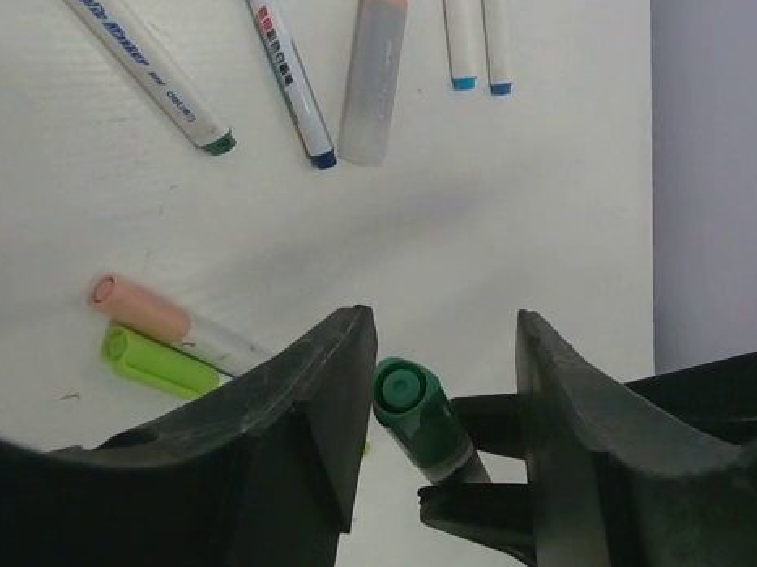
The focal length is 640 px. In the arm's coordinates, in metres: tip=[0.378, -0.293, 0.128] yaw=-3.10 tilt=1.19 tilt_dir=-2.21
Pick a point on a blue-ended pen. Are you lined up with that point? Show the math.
Blue-ended pen: pixel (273, 33)
Where the gripper would land if lowered straight down: (154, 280)
Offset right in the image ≈ 0.044 m
Offset up in the image ≈ 0.089 m
Image right, in the arm's axes = (cos(yaw), sin(yaw)) = (cos(-3.10), sin(-3.10)) = (-0.999, -0.042)
Image up, in the arm's axes = (-sin(yaw), cos(yaw)) = (0.042, -0.999)
Move = offset right × image right + offset up × image up = 0.044 × (-0.999, -0.042) + 0.089 × (0.042, -0.999) = (-0.040, -0.091) m
New position = tip + move = (0.378, -0.293) + (-0.040, -0.091) = (0.338, -0.384) m
Distance to move = √((-0.040)² + (-0.091)²) = 0.099 m
Lined up (within 0.02 m)? 0.099 ≥ 0.02, so no
